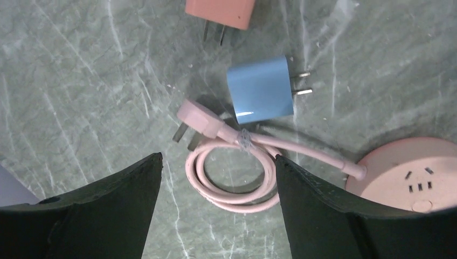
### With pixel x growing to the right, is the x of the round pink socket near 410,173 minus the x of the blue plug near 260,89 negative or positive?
Positive

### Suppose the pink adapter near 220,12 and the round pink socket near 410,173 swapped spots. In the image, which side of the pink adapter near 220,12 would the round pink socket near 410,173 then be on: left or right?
Left

